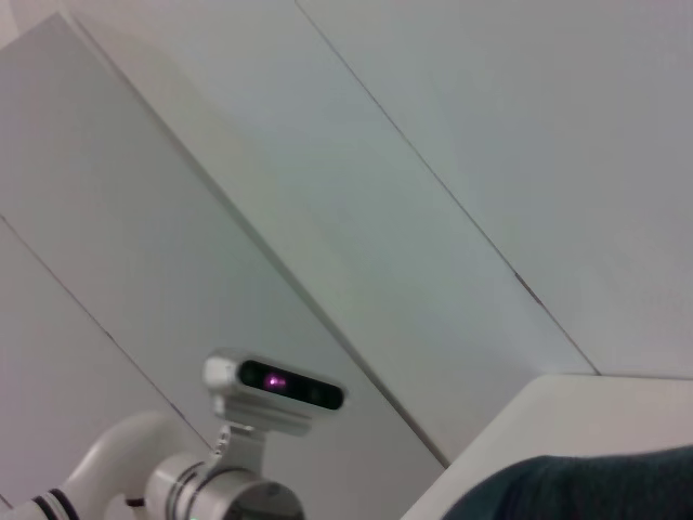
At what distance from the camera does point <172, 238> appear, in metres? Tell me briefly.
1.442 m, roughly.
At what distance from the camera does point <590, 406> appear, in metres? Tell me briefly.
0.691 m, roughly.
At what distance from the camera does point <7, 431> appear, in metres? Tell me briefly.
1.352 m, roughly.
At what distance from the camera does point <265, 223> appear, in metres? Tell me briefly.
1.335 m, roughly.
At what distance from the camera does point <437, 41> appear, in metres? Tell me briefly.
0.555 m, roughly.
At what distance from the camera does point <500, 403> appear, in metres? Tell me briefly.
0.996 m, roughly.
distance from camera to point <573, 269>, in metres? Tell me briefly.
Point <573, 269> sits about 0.631 m away.
